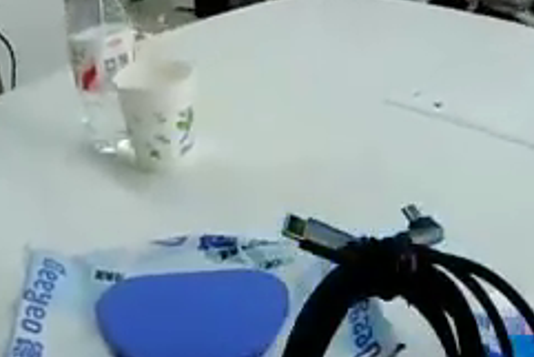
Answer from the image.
Q: The paper cup lands on which side, right or left, if the image is flipped side-to-side?
A: right
Q: If a banner gradually covered the image from the bottom up, which of the paper cup or the plastic bottle at x=96, y=21 would be hidden first?
A: the paper cup
Q: Suppose a half-photo thumbnail must exclude the plastic bottle at x=96, y=21. Which half, left or right, should it show?
A: right
Q: Rotate this image 180 degrees: would the plastic bottle at x=96, y=21 then appear higher than the paper cup?
A: no
